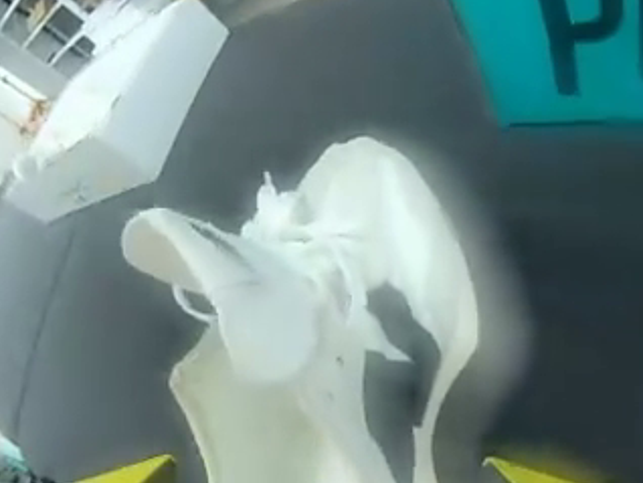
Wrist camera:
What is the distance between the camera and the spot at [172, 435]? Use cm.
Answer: 29.4 cm.
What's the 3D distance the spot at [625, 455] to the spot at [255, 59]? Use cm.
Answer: 54.0 cm.
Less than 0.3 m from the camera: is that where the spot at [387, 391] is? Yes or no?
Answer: Yes.
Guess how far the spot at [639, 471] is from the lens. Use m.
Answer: 0.139 m.
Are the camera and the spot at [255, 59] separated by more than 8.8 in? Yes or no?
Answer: Yes.
